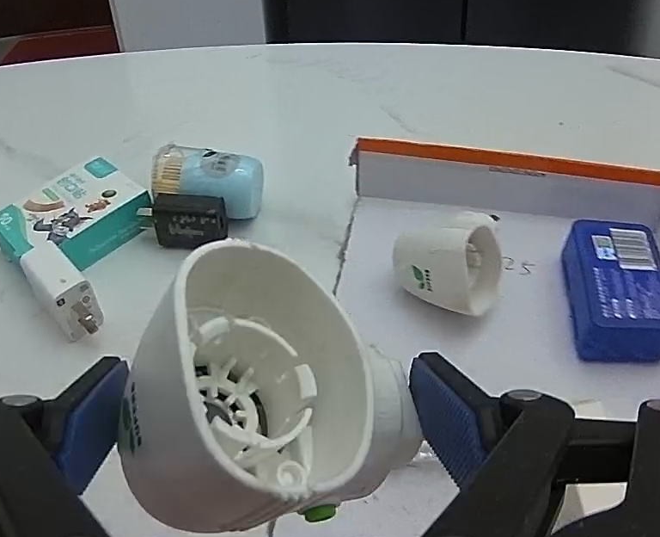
[request] Which is nearer in depth, the blue case at (619, 292) or the spot at pixel (528, 432)?
[reply] The spot at pixel (528, 432), it seems.
[request] How far off is the spot at pixel (2, 71) from the spot at pixel (608, 96) (centimeters)? Roughly is fine.
[reply] I get 64 centimeters.
[request] Roughly how far is the spot at pixel (454, 248) from the spot at pixel (504, 222) in the actual scene (centimeters)? Roughly is fine.
[reply] Approximately 11 centimeters.
